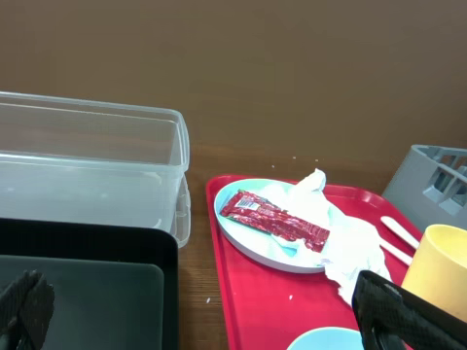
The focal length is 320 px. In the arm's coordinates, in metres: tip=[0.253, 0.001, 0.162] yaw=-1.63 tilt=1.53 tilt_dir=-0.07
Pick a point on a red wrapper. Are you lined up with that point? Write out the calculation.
Red wrapper: pixel (248, 208)
Where the gripper would land, going straight down: below the image
Gap right in the image ≈ 0.084 m
Gap up in the image ≈ 0.276 m
Image right, in the arm's axes = (cos(yaw), sin(yaw)) = (cos(-1.63), sin(-1.63)) = (-0.059, -0.998)
Image up, in the arm's axes = (-sin(yaw), cos(yaw)) = (0.998, -0.059)
Move = gap right × image right + gap up × image up = 0.084 × (-0.059, -0.998) + 0.276 × (0.998, -0.059) = (0.270, -0.100) m
Goal = tip + move = (0.253, 0.001) + (0.270, -0.100) = (0.523, -0.099) m
Length of the move = √(0.270² + (-0.100)²) = 0.288 m
Lined up (within 0.02 m)? 0.288 ≥ 0.02, so no
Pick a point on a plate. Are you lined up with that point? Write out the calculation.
Plate: pixel (255, 243)
Where the gripper would land, going straight down: below the image
Gap right in the image ≈ 0.091 m
Gap up in the image ≈ 0.230 m
Image right, in the arm's axes = (cos(yaw), sin(yaw)) = (cos(-1.63), sin(-1.63)) = (-0.059, -0.998)
Image up, in the arm's axes = (-sin(yaw), cos(yaw)) = (0.998, -0.059)
Move = gap right × image right + gap up × image up = 0.091 × (-0.059, -0.998) + 0.230 × (0.998, -0.059) = (0.224, -0.104) m
Goal = tip + move = (0.253, 0.001) + (0.224, -0.104) = (0.477, -0.103) m
Length of the move = √(0.224² + (-0.104)²) = 0.247 m
Lined up (within 0.02 m)? 0.247 ≥ 0.02, so no
